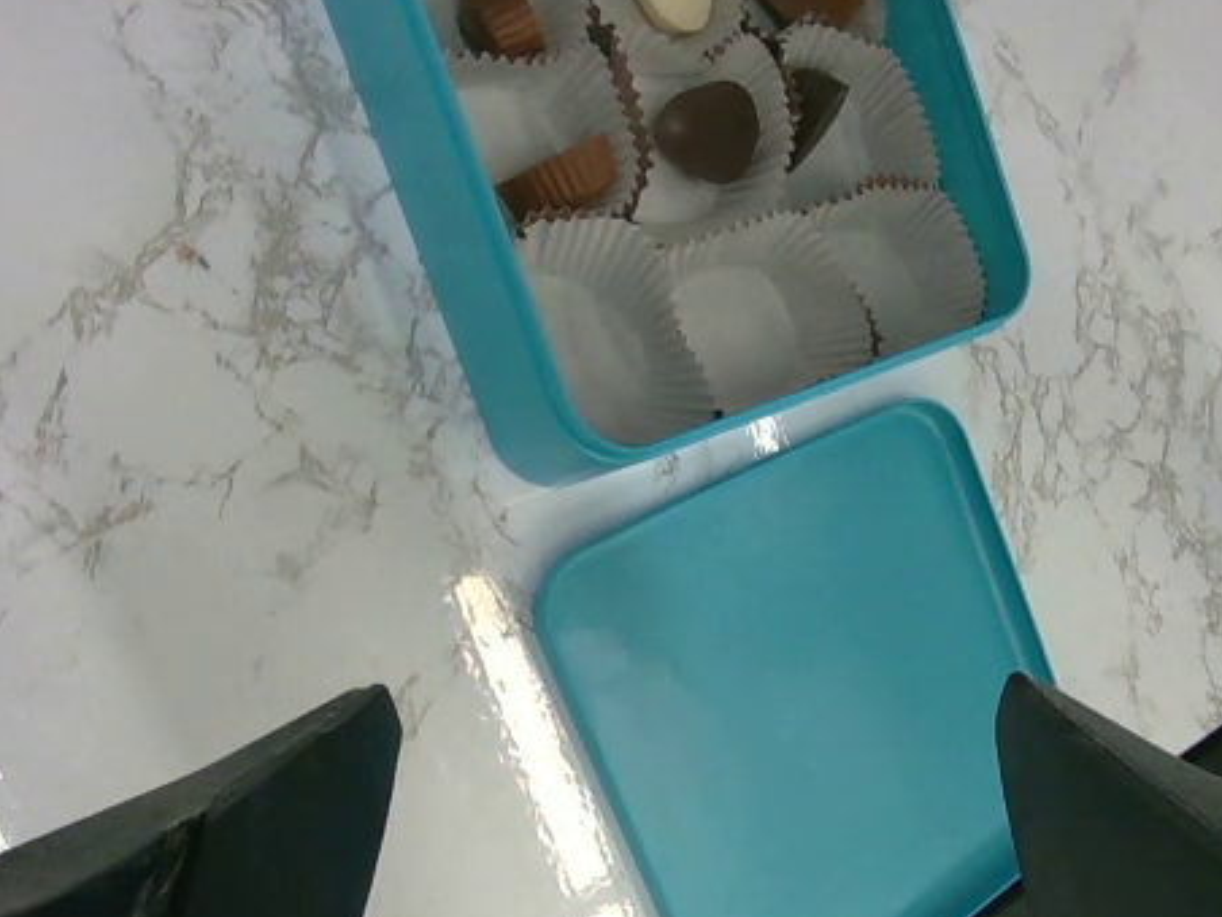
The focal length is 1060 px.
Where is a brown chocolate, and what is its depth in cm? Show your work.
Position in the image: (706, 128)
Edges: (705, 85), (705, 179)
Size in pixels = 179 - 85 = 94 px
True size ≈ 2.9 cm
Depth = focal length × true size / size in pixels = 1060 × 2.9 / 94 = 32.7 cm
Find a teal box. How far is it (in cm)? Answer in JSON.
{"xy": [539, 431], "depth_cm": 29.3}
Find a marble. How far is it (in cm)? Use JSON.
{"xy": [166, 485], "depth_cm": 28.3}
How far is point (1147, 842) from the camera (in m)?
0.10
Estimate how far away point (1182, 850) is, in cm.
9.1
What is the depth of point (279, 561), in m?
0.30
